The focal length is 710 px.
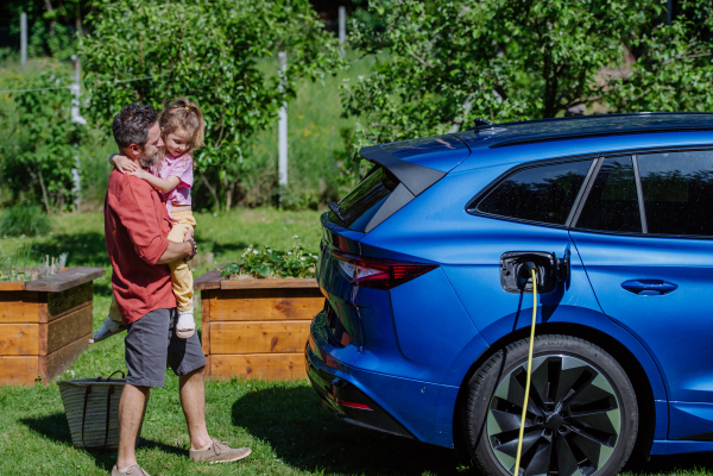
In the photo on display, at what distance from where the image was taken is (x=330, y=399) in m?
3.37

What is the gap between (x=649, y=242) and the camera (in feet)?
10.5

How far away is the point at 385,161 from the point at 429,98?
409cm

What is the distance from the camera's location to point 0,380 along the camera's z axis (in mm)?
4910

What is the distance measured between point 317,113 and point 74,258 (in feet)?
27.4

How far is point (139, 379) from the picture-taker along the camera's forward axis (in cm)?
352

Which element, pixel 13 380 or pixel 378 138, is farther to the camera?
pixel 378 138

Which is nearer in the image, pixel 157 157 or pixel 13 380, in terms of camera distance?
pixel 157 157

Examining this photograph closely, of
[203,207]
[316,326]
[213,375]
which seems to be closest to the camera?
[316,326]

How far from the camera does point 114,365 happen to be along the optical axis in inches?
212

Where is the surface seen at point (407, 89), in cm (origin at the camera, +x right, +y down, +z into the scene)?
(51, -148, 713)

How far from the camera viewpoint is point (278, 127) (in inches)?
538

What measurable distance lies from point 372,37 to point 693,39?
125 inches

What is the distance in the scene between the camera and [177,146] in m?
3.77

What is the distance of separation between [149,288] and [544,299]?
1.90 meters

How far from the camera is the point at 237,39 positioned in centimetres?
758

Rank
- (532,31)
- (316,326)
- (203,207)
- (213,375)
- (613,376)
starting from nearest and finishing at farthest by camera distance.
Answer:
(613,376)
(316,326)
(213,375)
(532,31)
(203,207)

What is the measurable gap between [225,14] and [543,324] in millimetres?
5591

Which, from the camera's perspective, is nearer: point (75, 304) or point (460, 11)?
point (75, 304)

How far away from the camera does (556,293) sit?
122 inches

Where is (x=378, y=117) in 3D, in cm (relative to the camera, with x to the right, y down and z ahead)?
(22, -121, 715)

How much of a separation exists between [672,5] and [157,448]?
10468 millimetres

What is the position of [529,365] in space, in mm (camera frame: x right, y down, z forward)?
(748, 553, 3080)
